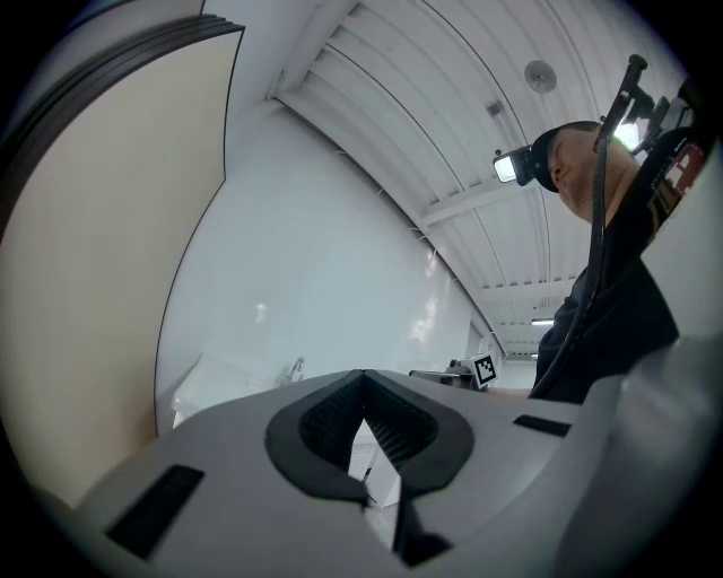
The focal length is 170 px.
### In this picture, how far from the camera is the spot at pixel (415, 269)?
1.94 meters

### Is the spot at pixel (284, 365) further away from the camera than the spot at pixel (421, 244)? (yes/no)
no

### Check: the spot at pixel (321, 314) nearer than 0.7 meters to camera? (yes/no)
no

